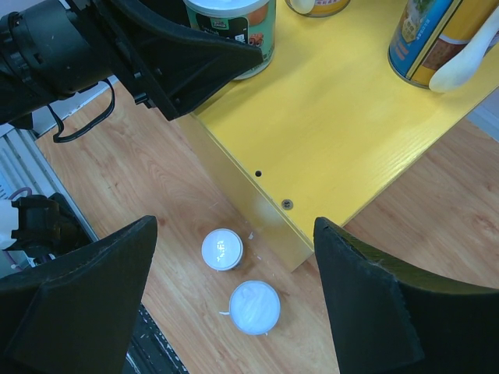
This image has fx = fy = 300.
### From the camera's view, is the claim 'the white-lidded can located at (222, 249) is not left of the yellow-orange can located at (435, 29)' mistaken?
yes

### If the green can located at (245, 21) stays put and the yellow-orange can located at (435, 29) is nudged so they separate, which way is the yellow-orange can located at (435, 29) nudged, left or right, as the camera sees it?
right

